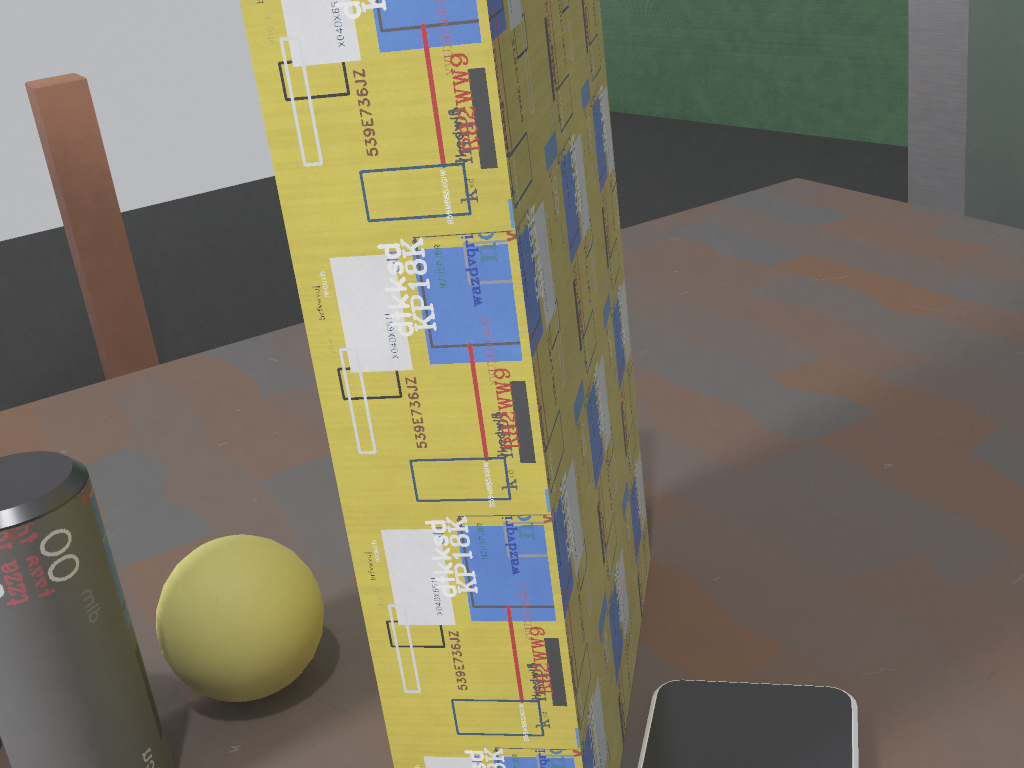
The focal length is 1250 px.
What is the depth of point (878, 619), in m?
0.509
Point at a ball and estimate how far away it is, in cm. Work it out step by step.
Location: (239, 618)
Endpoints: (156, 618), (322, 618)
Size in pixels = 322 - 156 = 166 px
Physical size ≈ 6.4 cm
Depth = focal length * physical size / size in pixels = 1250 * 6.4 / 166 = 48.2 cm
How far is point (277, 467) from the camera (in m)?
0.709
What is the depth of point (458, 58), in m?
0.289
